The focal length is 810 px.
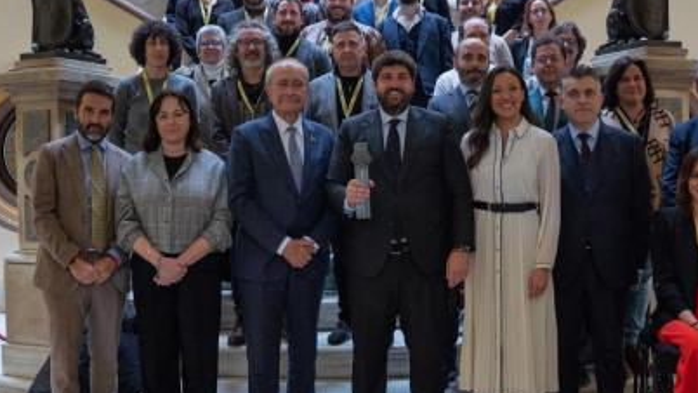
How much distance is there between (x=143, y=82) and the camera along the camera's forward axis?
14.9ft

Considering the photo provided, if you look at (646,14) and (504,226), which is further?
(646,14)

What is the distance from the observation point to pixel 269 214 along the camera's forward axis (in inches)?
145

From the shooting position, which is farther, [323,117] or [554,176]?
[323,117]

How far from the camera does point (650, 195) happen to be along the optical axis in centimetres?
380

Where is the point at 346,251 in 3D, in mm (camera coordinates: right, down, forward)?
(-12, 252, 3792)

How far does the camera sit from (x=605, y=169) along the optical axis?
375cm

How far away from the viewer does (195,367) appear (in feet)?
12.2

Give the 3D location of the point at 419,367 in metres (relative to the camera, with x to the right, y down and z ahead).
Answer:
(0.32, 0.77, 3.73)

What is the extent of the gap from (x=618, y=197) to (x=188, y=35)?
11.9 feet

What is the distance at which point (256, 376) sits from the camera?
12.3ft

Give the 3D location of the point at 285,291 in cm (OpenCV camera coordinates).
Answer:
(-29, 44, 379)

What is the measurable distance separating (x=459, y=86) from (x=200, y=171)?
4.99 feet

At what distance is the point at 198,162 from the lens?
12.3 ft

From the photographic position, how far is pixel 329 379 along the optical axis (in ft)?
14.9

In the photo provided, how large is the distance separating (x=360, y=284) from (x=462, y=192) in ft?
2.03

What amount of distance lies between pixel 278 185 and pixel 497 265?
1050mm

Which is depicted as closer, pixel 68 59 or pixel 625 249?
pixel 625 249

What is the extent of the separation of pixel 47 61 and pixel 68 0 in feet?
1.26

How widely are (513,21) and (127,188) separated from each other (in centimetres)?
353

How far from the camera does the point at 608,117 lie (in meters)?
4.20
